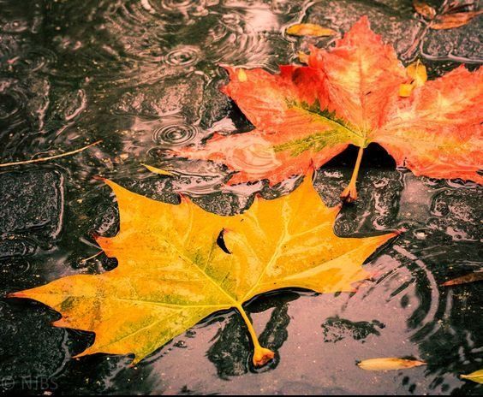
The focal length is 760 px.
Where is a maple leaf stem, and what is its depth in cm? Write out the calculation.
Position in the image: (258, 347)
Opposite edges: (238, 304), (265, 364)
Size in the image = √((265 − 238)² + (364 − 304)²) = 66 px
Real size ≈ 3.3 cm
Depth = focal length × real size / size in the image = 760 × 3.3 / 66 = 38.0 cm
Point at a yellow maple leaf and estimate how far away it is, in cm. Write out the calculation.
Position in the image: (201, 267)
Opposite edges: (13, 294), (393, 233)
Size in the image = √((393 − 13)² + (294 − 233)²) = 385 px
Real size ≈ 20.2 cm
Depth = focal length × real size / size in the image = 760 × 20.2 / 385 = 39.9 cm
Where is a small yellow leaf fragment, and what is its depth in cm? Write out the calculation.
Position in the image: (389, 364)
Opposite edges: (357, 364), (425, 363)
Size in the image = √((425 − 357)² + (364 − 363)²) = 68 px
Real size ≈ 3.4 cm
Depth = focal length × real size / size in the image = 760 × 3.4 / 68 = 38.0 cm
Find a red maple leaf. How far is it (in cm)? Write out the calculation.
Position in the image: (350, 115)
Opposite edges: (178, 151), (481, 109)
Size in the image = √((481 − 178)² + (151 − 109)²) = 306 px
Real size ≈ 18.8 cm
Depth = focal length × real size / size in the image = 760 × 18.8 / 306 = 46.7 cm
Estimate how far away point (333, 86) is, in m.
0.475
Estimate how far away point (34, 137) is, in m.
0.518
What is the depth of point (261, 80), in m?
0.482
